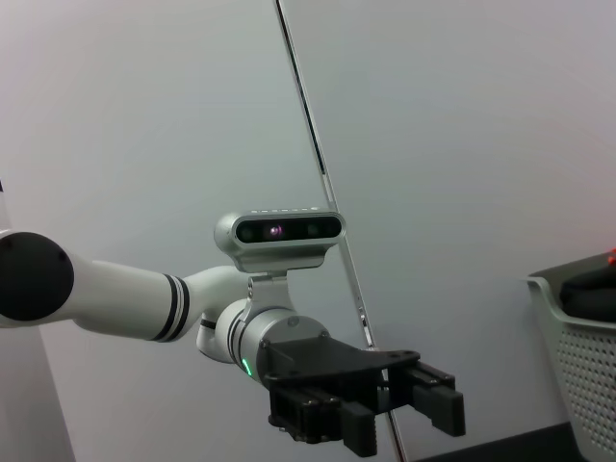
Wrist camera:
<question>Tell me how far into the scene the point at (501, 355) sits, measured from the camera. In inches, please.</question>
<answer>27.8 inches</answer>
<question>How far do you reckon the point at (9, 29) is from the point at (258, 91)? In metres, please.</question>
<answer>0.328 metres</answer>
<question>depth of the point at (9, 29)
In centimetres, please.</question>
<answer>74.6 centimetres</answer>
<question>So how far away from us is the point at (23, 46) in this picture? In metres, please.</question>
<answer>0.745 metres</answer>
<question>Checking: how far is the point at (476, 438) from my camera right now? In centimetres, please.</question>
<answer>69.8 centimetres</answer>
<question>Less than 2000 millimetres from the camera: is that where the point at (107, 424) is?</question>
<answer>Yes</answer>
